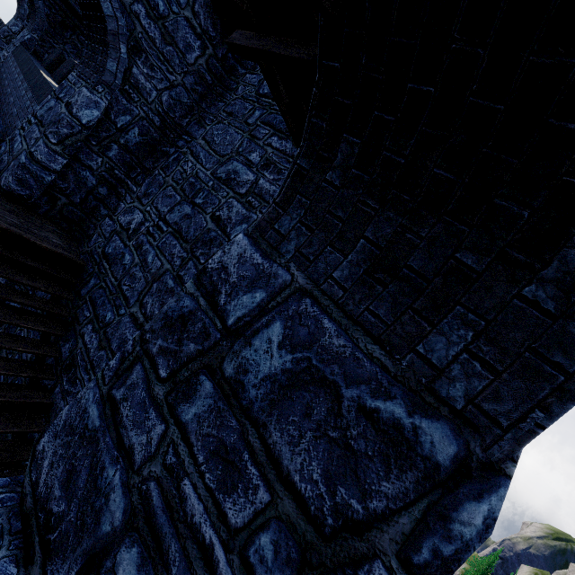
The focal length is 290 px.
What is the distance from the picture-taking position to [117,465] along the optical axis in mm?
2012

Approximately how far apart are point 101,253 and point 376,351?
650cm

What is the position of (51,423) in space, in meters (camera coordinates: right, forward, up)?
(-2.02, 2.47, -1.17)

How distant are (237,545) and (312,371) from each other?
3.20ft

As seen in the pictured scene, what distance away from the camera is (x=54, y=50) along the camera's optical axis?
11945mm

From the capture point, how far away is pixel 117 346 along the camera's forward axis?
4867mm

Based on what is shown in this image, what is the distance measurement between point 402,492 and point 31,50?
19.7 meters

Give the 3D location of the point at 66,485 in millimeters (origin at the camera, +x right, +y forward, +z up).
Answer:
(-1634, 2121, -1462)

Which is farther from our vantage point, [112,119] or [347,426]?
[112,119]

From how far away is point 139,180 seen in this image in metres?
6.79

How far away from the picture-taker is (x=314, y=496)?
1468 millimetres

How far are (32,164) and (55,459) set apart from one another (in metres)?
5.96

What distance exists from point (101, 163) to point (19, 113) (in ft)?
10.8

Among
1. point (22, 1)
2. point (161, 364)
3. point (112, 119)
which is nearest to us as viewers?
point (161, 364)

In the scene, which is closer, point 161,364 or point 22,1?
point 161,364

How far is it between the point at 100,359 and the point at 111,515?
3.66 meters

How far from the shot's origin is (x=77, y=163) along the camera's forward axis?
246 inches

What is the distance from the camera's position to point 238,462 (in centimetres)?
169

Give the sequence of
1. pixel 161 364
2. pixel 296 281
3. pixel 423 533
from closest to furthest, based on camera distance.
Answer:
pixel 423 533 → pixel 296 281 → pixel 161 364

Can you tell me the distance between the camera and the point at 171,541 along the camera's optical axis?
1.67 m

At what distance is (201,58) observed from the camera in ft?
21.3

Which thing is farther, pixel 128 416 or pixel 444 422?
pixel 128 416

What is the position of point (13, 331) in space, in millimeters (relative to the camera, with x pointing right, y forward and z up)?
(-6097, 6387, -988)
